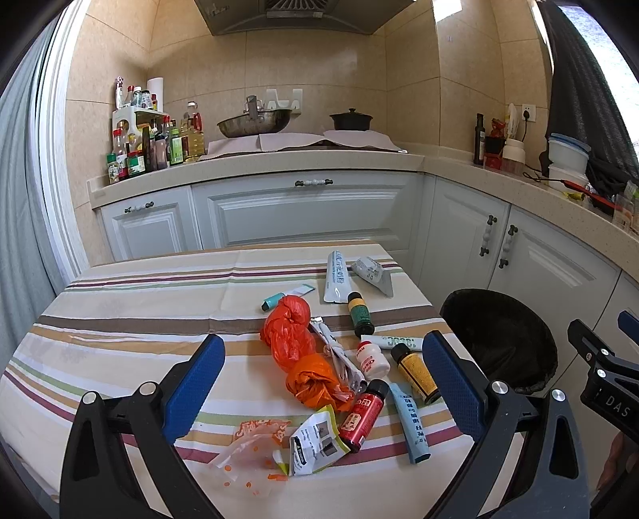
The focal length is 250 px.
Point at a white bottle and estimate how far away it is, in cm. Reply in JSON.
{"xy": [374, 365], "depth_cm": 21.3}
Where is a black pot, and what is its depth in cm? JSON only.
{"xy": [351, 119], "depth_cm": 90.2}
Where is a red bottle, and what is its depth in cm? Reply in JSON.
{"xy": [356, 428], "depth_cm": 15.8}
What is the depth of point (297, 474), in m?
0.134
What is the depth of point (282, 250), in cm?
49.2
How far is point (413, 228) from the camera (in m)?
0.920
